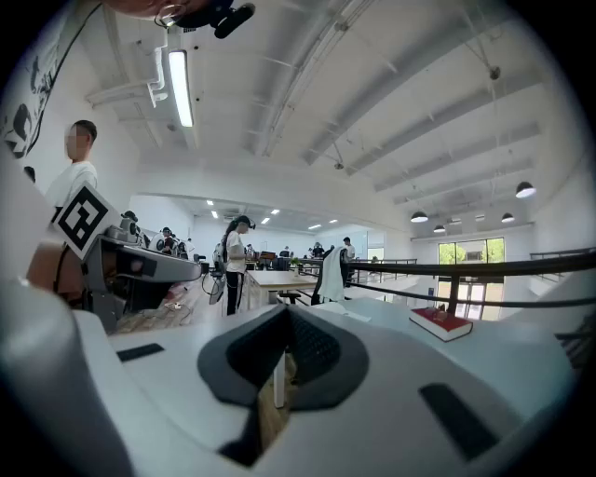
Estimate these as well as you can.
Of the point at <394, 171> and the point at <332, 286>, nearest the camera position is the point at <332, 286>.
The point at <322, 221> appears at a camera distance of 17.1 feet.
Measured in 3D, the distance from the point at <394, 228> to the point at <322, 221> is 10.1 feet.
Between the point at <394, 228> and the point at <402, 170>, the one that comes first in depth is the point at <402, 170>.
The point at <363, 194> appears at a camera distance of 15.0 feet.
The range from the camera to the point at <299, 147> is 10.5 feet.
